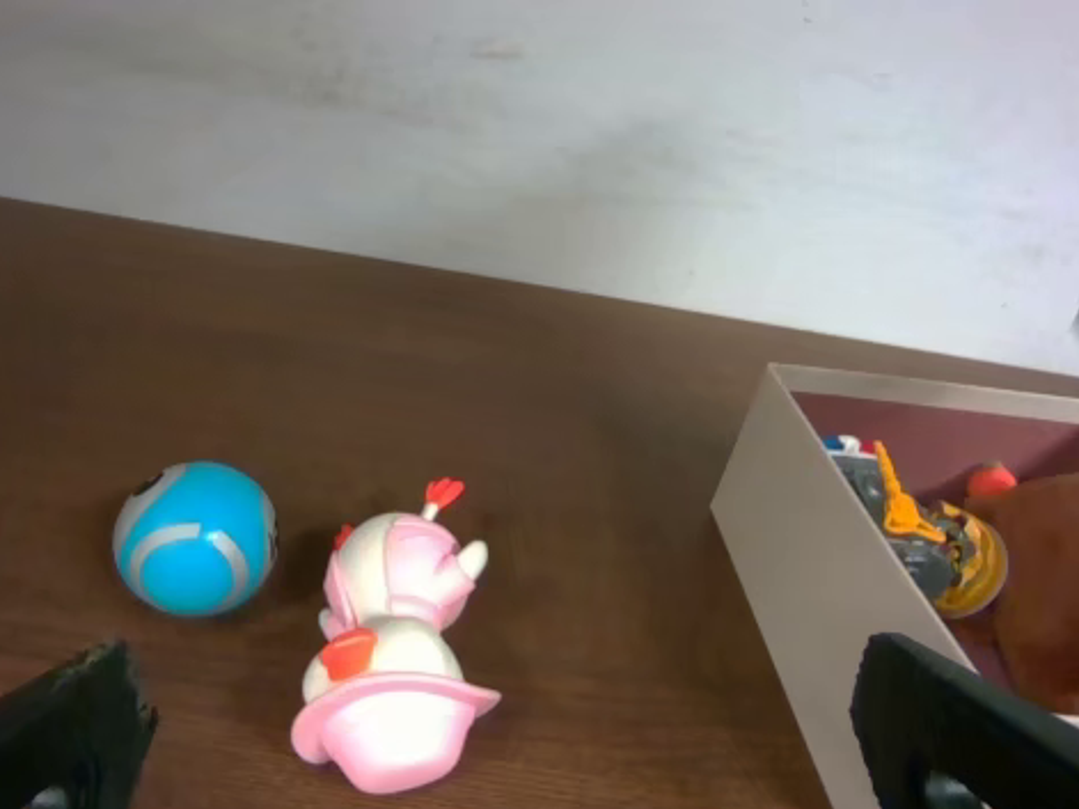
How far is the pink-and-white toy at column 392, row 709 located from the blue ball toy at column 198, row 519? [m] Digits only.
0.100
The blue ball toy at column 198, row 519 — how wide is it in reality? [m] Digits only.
0.055
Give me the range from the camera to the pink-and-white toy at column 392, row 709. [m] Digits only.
0.227
